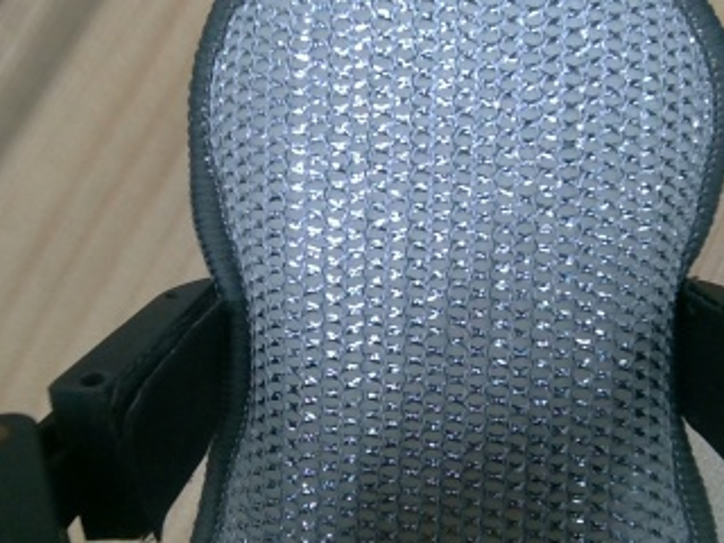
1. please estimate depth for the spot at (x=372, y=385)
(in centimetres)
7.8 cm
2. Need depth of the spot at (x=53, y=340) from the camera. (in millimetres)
141 mm
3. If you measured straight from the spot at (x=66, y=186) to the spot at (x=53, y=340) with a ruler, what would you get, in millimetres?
43 mm
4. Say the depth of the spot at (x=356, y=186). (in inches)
3.0 in
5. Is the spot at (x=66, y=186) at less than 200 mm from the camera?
yes
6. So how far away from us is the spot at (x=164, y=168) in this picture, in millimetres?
137 mm
